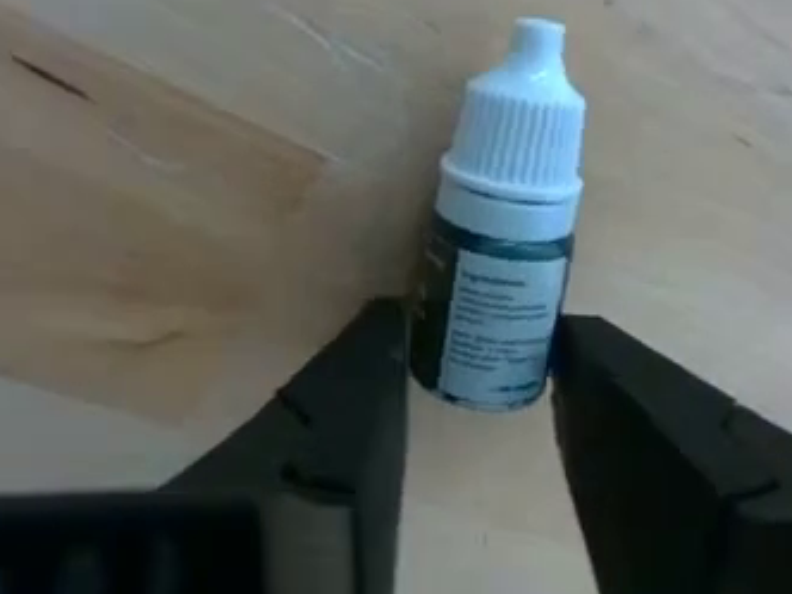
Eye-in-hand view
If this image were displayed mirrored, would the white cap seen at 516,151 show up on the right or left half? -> Left.
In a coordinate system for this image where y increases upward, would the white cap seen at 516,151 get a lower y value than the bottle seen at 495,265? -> No.
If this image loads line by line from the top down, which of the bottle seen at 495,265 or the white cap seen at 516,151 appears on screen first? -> The white cap.
